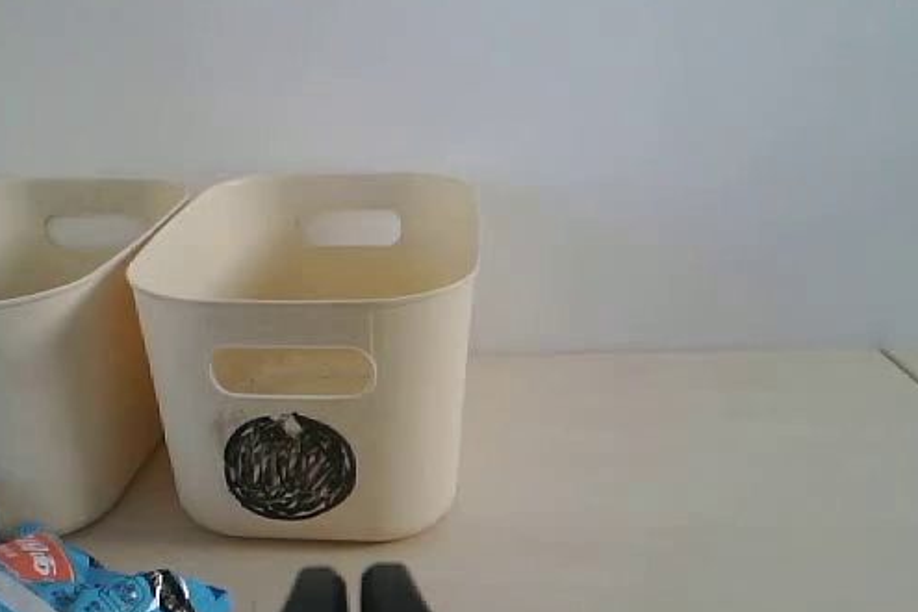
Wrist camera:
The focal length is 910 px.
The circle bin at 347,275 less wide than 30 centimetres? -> yes
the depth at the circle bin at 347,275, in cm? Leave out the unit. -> 65.3
